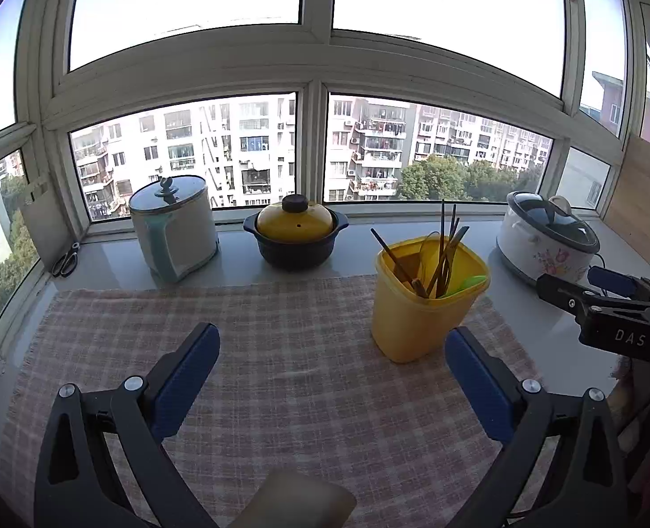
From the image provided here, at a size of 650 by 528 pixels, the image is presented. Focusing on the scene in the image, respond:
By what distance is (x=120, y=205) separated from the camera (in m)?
0.591

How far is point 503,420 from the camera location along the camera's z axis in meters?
0.061

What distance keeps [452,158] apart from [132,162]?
0.869 m

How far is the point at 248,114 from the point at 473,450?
28.73 inches

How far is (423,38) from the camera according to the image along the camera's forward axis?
0.464 m

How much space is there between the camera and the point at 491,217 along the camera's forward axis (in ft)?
2.533

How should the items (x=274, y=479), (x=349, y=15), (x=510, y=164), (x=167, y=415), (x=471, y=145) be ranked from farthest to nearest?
1. (x=510, y=164)
2. (x=471, y=145)
3. (x=349, y=15)
4. (x=274, y=479)
5. (x=167, y=415)

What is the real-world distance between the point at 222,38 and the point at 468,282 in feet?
1.994

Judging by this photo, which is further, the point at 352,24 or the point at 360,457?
the point at 352,24

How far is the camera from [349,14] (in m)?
0.415

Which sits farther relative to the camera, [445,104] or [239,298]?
[445,104]

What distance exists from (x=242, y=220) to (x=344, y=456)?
559 millimetres

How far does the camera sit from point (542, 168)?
74.2 cm

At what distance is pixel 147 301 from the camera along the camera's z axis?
0.426 metres

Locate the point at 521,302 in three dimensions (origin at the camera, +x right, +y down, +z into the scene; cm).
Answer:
(40.7, 8.6, 46.0)

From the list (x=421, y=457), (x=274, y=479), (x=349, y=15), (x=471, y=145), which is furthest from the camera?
(x=471, y=145)

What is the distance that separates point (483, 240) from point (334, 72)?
0.560 m

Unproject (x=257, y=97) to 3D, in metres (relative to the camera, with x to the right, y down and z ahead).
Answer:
(-0.150, -0.363, 0.508)

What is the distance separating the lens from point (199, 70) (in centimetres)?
40.1

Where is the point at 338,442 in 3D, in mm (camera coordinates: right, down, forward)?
(15, 211, 275)

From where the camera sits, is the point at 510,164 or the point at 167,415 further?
the point at 510,164

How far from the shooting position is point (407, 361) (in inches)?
14.26

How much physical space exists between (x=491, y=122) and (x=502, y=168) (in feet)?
0.578
